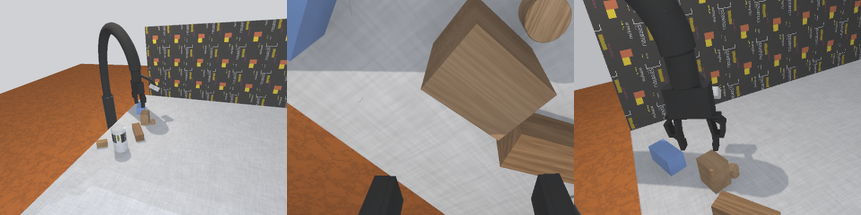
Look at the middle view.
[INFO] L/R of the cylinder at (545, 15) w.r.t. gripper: right
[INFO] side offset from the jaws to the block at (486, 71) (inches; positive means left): -0.4
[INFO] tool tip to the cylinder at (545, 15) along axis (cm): 8.9
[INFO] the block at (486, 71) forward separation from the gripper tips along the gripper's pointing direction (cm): 4.8
